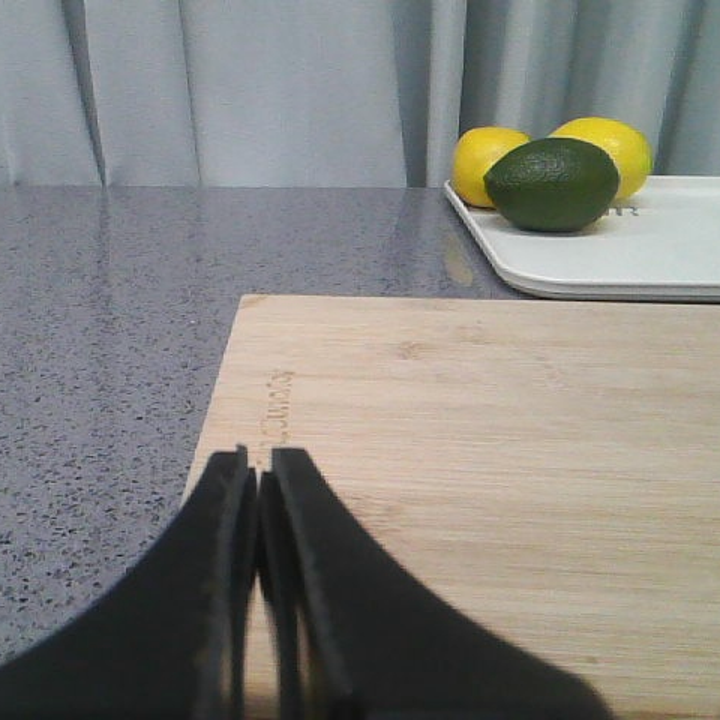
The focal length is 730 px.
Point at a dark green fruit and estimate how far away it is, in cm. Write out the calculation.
Pixel: (554, 183)
Opposite edges: (552, 138), (552, 231)
Size in the image = 231 − 138 = 93 px
True size ≈ 6.3 cm
Depth = focal length × true size / size in the image = 730 × 6.3 / 93 = 49.5 cm
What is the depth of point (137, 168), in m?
0.68
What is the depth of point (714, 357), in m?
0.31
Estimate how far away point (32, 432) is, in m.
0.29
